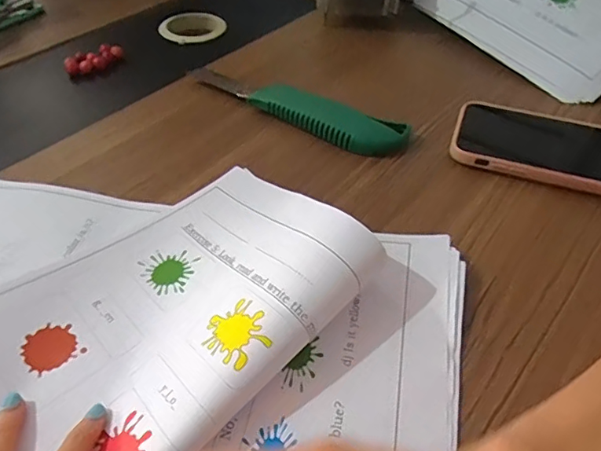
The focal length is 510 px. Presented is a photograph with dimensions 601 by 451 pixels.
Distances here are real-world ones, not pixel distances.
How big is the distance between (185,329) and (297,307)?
6.1cm

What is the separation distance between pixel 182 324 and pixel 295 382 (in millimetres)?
66

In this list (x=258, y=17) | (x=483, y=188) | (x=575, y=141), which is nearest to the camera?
(x=483, y=188)

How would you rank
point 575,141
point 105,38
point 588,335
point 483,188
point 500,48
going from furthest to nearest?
1. point 105,38
2. point 500,48
3. point 575,141
4. point 483,188
5. point 588,335

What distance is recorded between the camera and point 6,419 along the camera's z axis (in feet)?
0.757

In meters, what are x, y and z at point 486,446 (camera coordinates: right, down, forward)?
(0.063, 0.075, 0.173)

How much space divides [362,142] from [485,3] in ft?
0.802

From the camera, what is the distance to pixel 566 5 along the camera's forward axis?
47.9 centimetres

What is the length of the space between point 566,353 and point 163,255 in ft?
0.767

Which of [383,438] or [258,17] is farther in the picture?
[258,17]

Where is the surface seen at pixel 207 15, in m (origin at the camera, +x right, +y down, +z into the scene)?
(-0.101, -0.227, 0.552)

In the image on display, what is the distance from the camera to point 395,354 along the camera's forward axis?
0.271m

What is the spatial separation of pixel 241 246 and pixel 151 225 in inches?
2.76

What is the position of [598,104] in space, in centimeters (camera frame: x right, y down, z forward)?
(25.7, -10.5, 44.1)

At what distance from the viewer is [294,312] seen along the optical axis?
0.250 m

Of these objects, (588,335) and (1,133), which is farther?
(1,133)

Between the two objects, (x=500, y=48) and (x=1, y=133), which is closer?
(x=500, y=48)

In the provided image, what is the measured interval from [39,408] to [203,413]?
0.085 meters

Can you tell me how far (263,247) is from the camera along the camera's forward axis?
289 mm

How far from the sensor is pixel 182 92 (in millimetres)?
451

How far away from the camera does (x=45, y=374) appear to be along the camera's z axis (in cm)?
25.7

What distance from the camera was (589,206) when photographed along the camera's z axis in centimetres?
35.8

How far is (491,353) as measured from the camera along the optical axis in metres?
0.273
